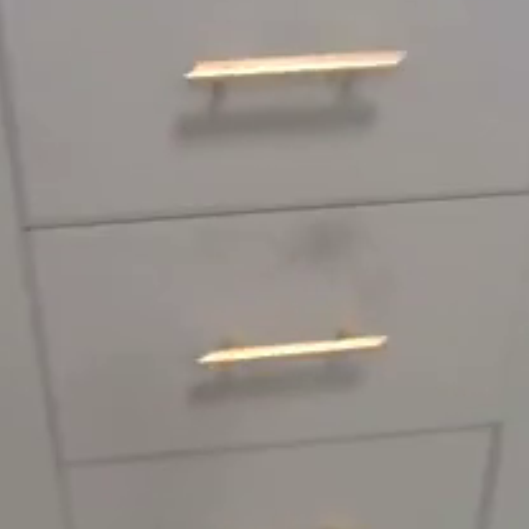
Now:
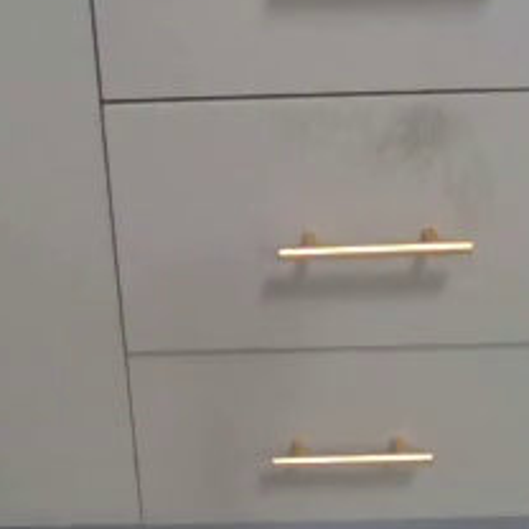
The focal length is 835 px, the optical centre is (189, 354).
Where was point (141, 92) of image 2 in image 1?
[60, 218]
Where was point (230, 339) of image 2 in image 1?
[161, 442]
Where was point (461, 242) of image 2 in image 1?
[375, 339]
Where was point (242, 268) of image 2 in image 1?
[168, 376]
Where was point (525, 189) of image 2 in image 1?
[425, 288]
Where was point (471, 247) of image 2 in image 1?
[384, 343]
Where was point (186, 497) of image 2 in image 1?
out of view
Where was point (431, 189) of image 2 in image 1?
[339, 292]
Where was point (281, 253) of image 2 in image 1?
[202, 360]
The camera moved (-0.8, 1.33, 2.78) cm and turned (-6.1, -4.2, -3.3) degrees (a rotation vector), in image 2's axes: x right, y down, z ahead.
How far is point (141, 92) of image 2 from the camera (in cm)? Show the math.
In image 1: (60, 218)
Lens distortion: small
Corrected for the turn = (60, 218) rotated by (6.1, 4.2, 3.3) degrees = (131, 121)
Shift in y = 121 - 92 = 29 px
Pixels from centre = 121 - 354 = -233 px
Depth = (focal length · move down - pixels from centre · move ahead) / shift = (835 · 1.33 - (-233) · 2.78) / 29 = (1110.55 - (-647.74)) / 29 = 1758.29 / 29 = 60.6 cm
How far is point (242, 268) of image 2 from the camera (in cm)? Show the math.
In image 1: (168, 376)
Lens distortion: small
Corrected for the turn = (168, 376) rotated by (6.1, 4.2, 3.3) degrees = (231, 287)
Shift in y = 287 - 268 = 19 px
Pixels from centre = 287 - 354 = -67 px
Depth = (focal length · move down - pixels from centre · move ahead) / shift = (835 · 1.33 - (-67) · 2.78) / 19 = (1110.55 - (-186.26)) / 19 = 1296.81 / 19 = 68.3 cm
